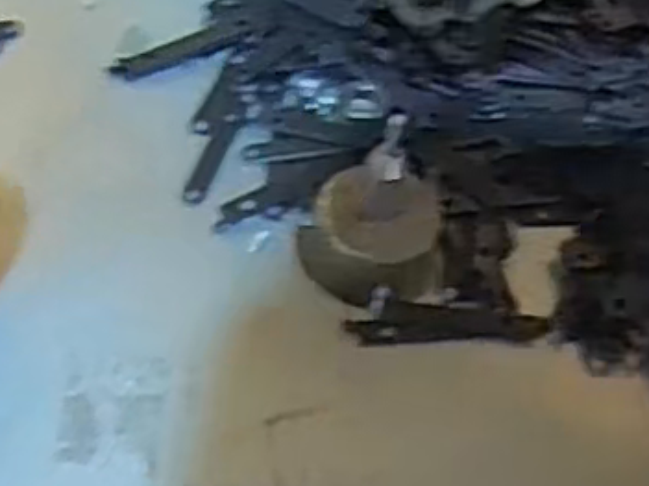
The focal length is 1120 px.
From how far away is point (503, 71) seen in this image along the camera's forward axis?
1.368 feet

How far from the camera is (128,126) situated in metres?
0.399

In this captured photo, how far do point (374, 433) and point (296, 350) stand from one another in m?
0.035

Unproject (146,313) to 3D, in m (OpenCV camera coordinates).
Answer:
(-0.057, 0.022, 0.356)

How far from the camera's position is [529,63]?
1.376 ft

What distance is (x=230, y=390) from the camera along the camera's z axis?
0.342m

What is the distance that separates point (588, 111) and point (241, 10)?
136mm

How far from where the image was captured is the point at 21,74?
406 millimetres

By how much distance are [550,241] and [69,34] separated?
0.193 meters

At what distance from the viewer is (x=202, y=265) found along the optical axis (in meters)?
0.369

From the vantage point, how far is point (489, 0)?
0.274m

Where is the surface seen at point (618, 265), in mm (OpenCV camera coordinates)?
(95, 7, 374)

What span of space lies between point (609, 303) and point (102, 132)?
18.2 cm

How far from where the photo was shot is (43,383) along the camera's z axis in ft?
1.103

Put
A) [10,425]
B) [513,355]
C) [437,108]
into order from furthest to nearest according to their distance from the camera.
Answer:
[437,108]
[513,355]
[10,425]

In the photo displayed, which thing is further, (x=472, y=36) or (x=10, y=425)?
(x=472, y=36)

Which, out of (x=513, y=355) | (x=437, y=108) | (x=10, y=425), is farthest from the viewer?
(x=437, y=108)

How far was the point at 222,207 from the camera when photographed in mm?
383

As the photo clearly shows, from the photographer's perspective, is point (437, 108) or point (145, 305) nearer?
point (145, 305)

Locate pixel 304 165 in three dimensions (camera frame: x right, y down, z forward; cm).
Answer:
(-0.7, -2.7, 39.4)

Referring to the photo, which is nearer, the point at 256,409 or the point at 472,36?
the point at 256,409

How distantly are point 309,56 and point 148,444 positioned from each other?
0.165 m
